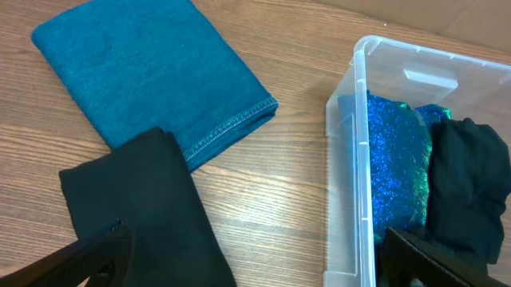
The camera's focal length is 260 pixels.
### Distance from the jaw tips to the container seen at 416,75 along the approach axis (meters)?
0.315 m

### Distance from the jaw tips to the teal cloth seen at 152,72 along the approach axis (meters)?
0.292 m

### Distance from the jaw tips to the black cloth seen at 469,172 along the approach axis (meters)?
0.230 m

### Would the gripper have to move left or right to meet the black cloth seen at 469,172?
Right

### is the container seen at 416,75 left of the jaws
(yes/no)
No

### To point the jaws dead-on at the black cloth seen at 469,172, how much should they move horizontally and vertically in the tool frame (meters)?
Right 0.293 m, down 0.119 m

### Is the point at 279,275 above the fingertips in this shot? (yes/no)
No

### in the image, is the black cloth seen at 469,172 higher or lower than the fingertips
Higher

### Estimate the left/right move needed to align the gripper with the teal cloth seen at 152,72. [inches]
Left 5.7 in

